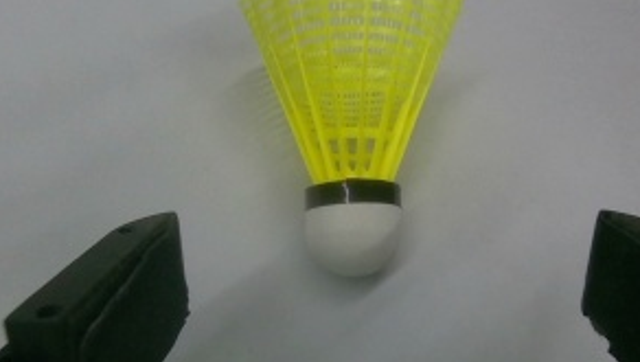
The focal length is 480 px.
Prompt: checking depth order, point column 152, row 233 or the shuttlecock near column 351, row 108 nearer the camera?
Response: point column 152, row 233

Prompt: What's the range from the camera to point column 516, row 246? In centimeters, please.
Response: about 15.0 centimeters

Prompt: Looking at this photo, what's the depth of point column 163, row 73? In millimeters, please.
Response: about 162 millimeters

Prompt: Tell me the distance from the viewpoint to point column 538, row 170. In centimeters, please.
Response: about 16.5 centimeters

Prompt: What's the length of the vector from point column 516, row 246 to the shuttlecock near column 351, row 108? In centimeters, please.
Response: about 7.3 centimeters

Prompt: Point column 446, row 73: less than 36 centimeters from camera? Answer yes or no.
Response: yes

